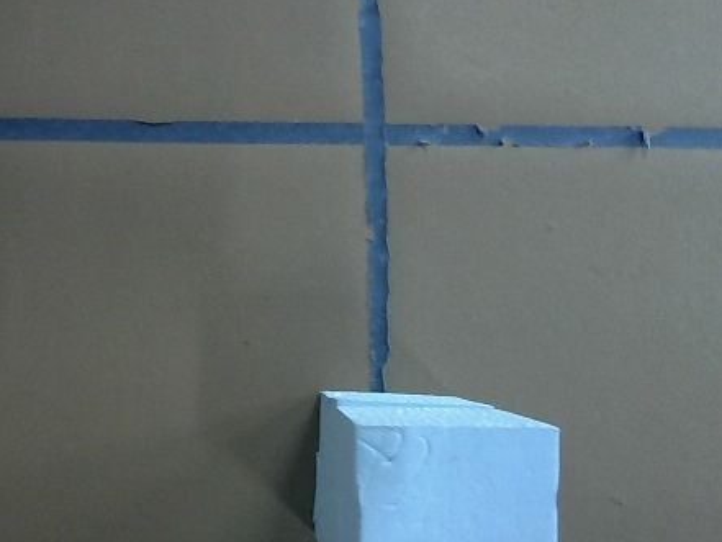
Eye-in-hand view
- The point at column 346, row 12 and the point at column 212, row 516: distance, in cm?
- About 23.1 cm.
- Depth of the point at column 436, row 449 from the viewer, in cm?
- About 21.6 cm.
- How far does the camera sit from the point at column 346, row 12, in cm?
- About 34.8 cm.
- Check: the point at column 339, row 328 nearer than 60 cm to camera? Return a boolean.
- True
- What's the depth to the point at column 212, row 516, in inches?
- About 12.7 in.
